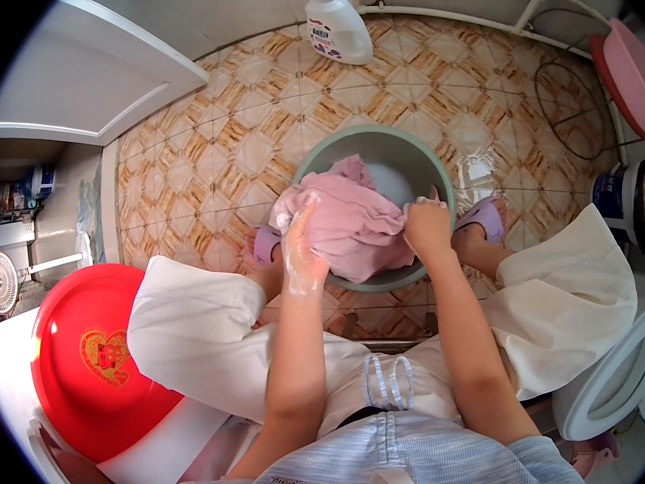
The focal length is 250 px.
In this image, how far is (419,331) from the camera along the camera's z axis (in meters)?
0.617

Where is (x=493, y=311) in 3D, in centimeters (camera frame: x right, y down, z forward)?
(27.4, 11.1, 31.9)

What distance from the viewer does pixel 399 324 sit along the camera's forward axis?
629 millimetres

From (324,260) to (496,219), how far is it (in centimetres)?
45.3

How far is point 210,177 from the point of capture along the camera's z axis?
710 millimetres

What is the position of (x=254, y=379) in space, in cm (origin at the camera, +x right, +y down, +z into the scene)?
(-10.4, 20.1, 31.8)

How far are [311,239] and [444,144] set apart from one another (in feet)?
1.519

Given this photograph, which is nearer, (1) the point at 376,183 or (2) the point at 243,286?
(2) the point at 243,286

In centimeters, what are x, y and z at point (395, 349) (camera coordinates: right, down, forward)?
(16.1, 24.0, 49.9)

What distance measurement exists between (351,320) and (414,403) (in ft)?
1.295

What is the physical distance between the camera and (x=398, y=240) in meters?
0.468

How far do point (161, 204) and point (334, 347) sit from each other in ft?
2.545

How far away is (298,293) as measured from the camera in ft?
1.063

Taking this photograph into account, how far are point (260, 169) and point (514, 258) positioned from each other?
648 mm

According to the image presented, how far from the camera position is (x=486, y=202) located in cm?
52.0

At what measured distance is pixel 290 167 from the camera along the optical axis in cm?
64.2

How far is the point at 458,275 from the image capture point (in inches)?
12.39

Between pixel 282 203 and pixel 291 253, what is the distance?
8.7 cm

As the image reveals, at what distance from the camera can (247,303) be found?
1.233 ft
